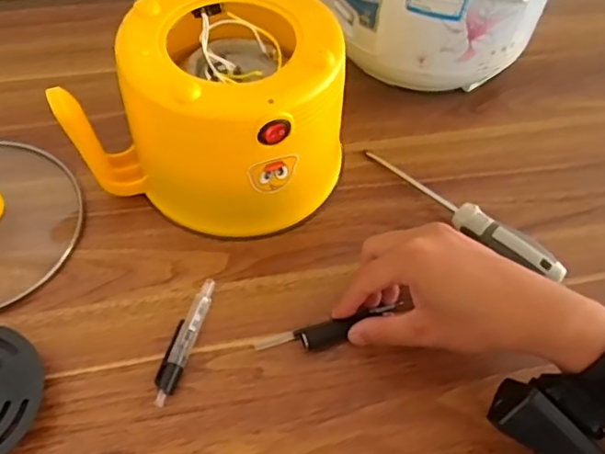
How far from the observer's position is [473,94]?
54.5 cm

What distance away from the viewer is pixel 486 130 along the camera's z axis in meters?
0.521

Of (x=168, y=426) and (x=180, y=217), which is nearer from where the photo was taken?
(x=168, y=426)

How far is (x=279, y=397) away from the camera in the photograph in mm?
360

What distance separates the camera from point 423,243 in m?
0.339

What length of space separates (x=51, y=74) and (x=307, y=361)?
0.372 metres

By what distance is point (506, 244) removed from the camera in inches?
16.30

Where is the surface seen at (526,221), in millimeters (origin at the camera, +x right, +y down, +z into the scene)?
(186, -4, 471)

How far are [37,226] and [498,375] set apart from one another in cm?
36.7

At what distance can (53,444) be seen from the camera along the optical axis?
1.117 ft

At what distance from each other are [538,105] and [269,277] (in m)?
0.316

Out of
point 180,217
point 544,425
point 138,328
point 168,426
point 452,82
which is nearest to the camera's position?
point 544,425

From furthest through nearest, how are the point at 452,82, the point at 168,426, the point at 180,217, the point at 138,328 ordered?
the point at 452,82
the point at 180,217
the point at 138,328
the point at 168,426

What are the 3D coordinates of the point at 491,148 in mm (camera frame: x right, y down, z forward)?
(172, -72, 516)

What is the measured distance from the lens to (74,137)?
38.1cm

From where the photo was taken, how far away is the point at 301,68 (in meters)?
0.363

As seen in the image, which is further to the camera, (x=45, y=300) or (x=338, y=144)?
(x=338, y=144)

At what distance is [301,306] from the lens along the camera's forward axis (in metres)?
0.401

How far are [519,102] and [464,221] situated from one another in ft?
0.568

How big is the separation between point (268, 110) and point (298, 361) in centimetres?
16.5

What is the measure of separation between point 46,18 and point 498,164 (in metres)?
0.468

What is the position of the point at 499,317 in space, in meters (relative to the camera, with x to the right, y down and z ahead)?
(0.109, 0.050, 0.314)

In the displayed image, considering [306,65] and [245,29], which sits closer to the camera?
[306,65]
